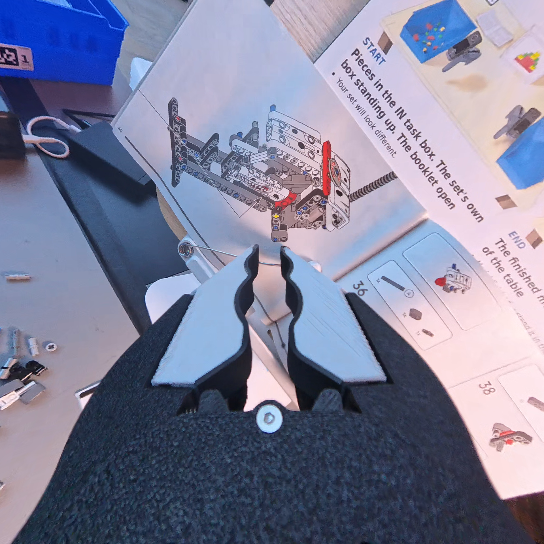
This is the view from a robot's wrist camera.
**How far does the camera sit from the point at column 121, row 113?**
0.168 metres

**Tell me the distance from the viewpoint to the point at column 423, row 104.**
0.122 metres

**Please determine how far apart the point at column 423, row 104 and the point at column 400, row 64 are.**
0.024 metres

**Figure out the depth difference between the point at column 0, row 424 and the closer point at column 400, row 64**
0.064 metres

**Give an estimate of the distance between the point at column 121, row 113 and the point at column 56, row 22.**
0.284 metres

